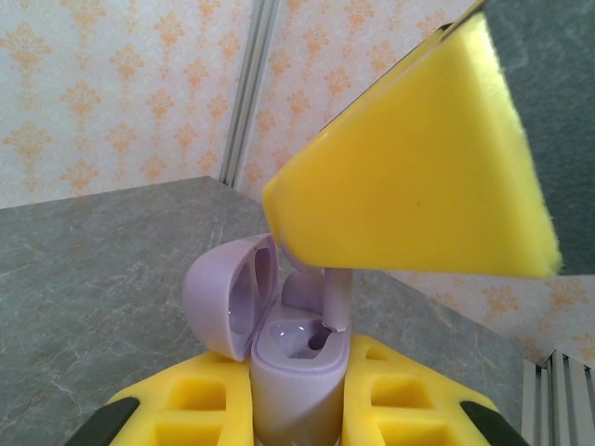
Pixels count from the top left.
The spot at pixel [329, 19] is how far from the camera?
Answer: roughly 684mm
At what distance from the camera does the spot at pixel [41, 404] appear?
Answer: roughly 298mm
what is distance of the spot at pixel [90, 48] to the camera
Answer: roughly 531mm
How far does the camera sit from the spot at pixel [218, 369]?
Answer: roughly 71mm
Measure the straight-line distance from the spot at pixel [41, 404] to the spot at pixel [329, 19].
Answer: roughly 715mm
